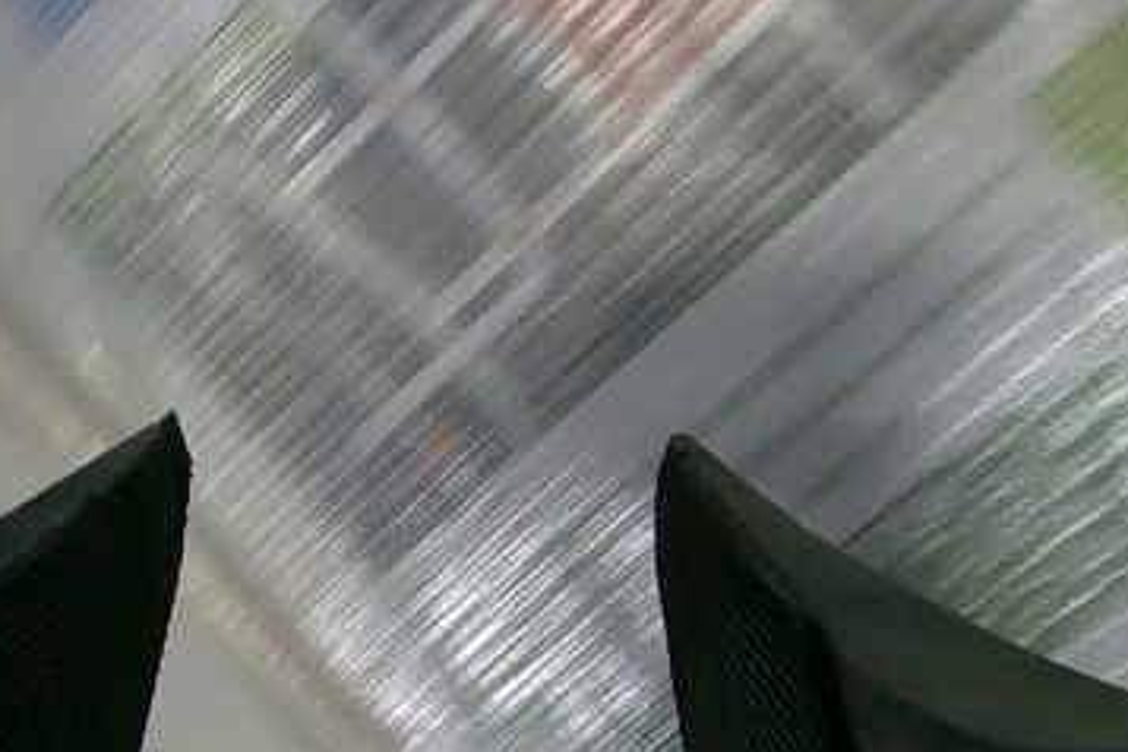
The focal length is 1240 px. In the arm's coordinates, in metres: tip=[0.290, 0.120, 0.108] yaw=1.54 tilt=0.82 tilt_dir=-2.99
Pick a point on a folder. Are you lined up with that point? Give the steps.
Folder: at (658, 80)
Spot straight below the gripper: (525, 366)
Gap right in the image ≈ 0.024 m
Gap up in the image ≈ 0.054 m
Image right, in the arm's axes = (cos(yaw), sin(yaw)) = (cos(1.54), sin(1.54)) = (0.031, 1.000)
Image up, in the arm's axes = (-sin(yaw), cos(yaw)) = (-1.000, 0.031)
Move = gap right · image right + gap up · image up = 0.024 · (0.031, 1.000) + 0.054 · (-1.000, 0.031) = (-0.053, 0.026) m
Target = tip + move = (0.290, 0.120) + (-0.053, 0.026) = (0.237, 0.146) m
Length of the move = √((-0.053)² + 0.026²) = 0.059 m
Lined up (within 0.02 m)? 0.059 ≥ 0.02, so no
